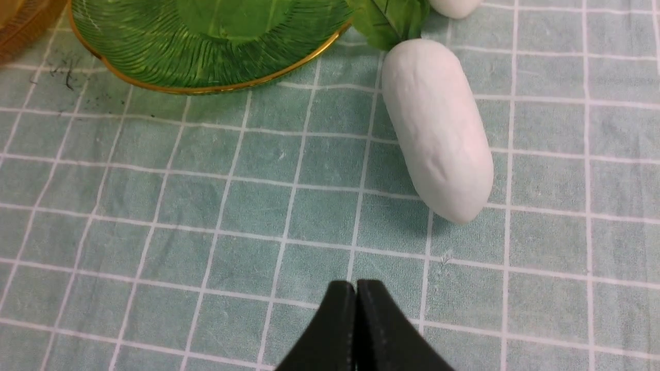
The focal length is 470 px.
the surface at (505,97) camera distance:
0.33 m
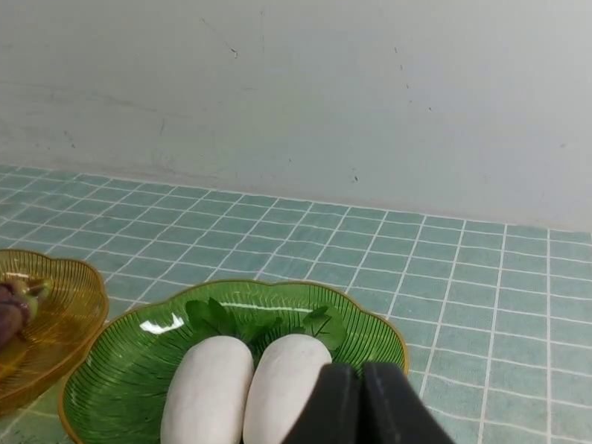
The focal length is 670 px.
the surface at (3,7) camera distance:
0.85 m
